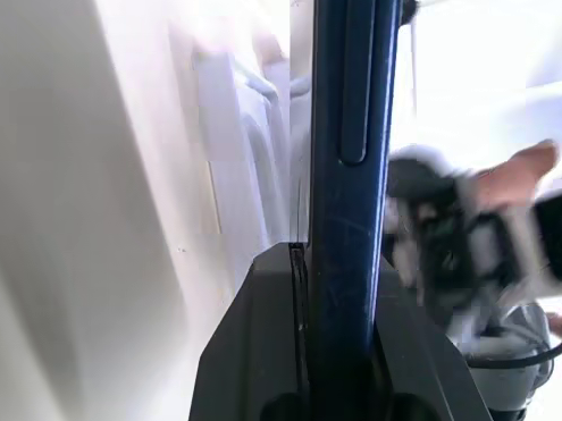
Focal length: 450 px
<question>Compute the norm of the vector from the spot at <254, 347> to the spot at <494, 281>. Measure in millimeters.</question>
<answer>The distance is about 172 millimeters.</answer>
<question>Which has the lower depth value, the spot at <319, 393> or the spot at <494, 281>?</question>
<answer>The spot at <319, 393> is closer.</answer>
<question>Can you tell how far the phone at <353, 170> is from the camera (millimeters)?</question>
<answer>Depth: 60 millimeters.</answer>
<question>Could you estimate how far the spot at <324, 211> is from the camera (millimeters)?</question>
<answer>About 61 millimeters.</answer>
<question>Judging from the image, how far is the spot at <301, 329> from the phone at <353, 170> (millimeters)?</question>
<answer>Just about 25 millimeters.</answer>
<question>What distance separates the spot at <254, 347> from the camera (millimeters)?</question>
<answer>64 millimeters.</answer>
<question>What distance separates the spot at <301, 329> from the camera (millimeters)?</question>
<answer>I'd estimate 67 millimeters.</answer>
